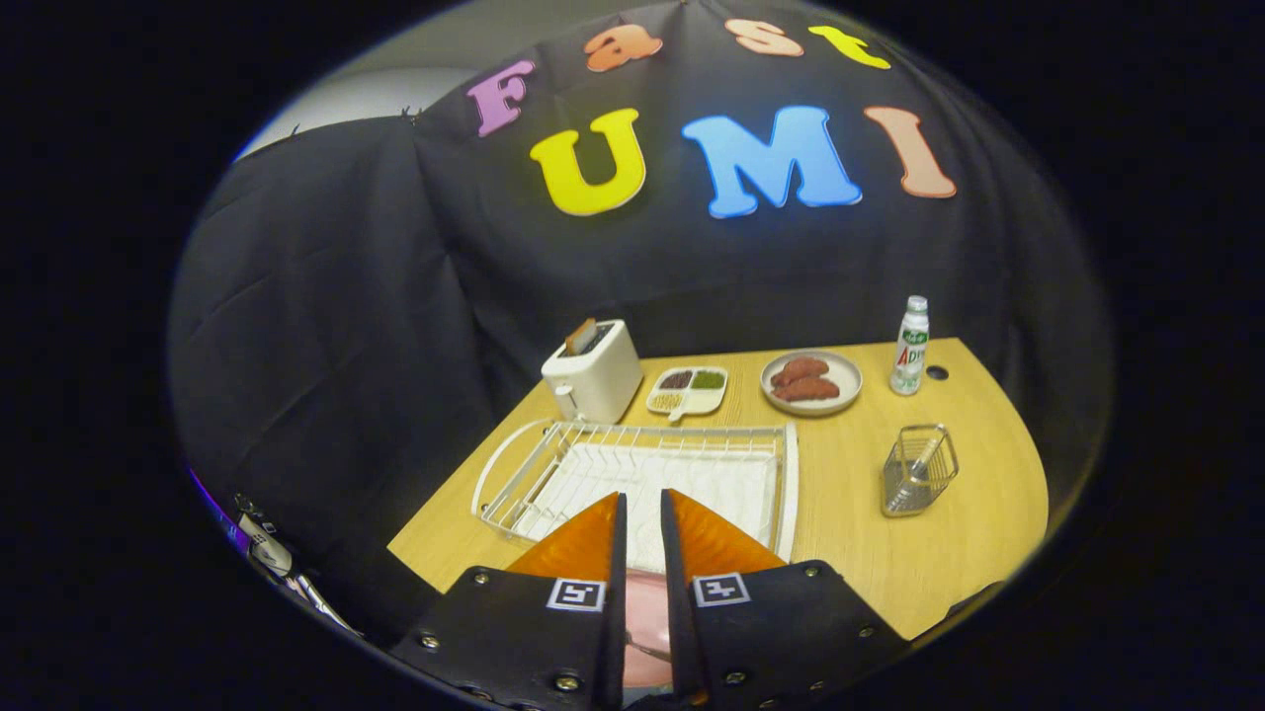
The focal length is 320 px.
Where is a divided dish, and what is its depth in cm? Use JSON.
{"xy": [689, 389], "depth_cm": 66.0}
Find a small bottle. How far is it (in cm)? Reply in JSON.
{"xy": [911, 345], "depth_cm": 40.1}
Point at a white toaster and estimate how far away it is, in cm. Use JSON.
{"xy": [593, 375], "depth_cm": 57.1}
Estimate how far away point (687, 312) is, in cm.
76.0
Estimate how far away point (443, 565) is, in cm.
35.5
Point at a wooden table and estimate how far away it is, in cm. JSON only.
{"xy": [850, 533], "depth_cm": 28.0}
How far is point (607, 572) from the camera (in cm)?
7.8
